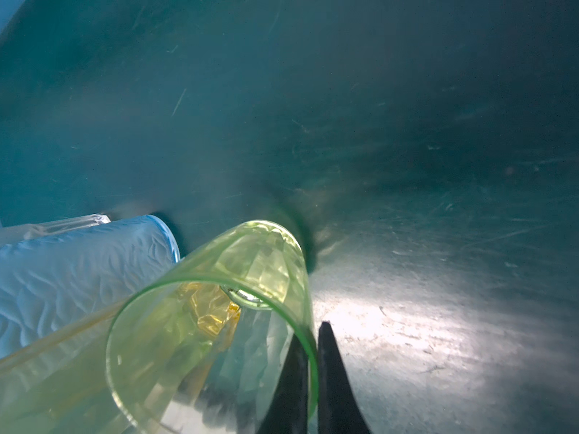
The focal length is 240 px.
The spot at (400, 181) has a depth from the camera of 12 centimetres.
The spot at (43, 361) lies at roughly 12 centimetres from the camera.
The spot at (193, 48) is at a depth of 16 centimetres.
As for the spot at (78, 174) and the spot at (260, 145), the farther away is the spot at (78, 174).
